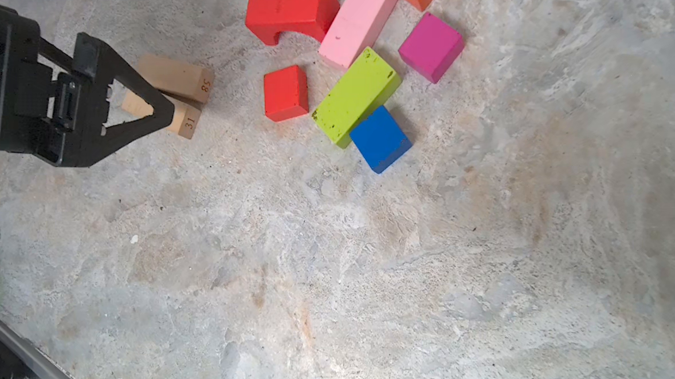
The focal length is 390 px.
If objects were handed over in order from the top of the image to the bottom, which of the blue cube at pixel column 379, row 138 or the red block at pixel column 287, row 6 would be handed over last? The blue cube.
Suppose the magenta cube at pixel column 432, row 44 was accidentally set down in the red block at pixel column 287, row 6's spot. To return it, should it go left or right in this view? Right.
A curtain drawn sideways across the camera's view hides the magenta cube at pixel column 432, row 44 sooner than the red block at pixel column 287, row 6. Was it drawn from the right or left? Right.
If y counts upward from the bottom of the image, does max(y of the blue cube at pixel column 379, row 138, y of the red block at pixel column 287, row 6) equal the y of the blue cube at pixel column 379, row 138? No.
